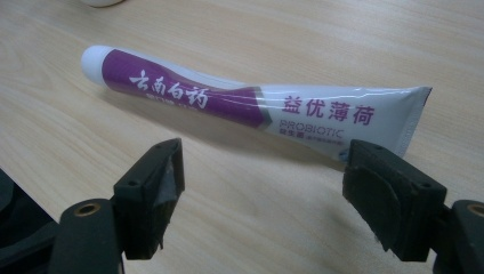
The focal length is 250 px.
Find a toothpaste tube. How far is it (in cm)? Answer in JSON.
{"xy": [317, 115], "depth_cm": 11.3}
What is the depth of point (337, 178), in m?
0.13
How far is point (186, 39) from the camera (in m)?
0.19
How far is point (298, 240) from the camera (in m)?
0.12
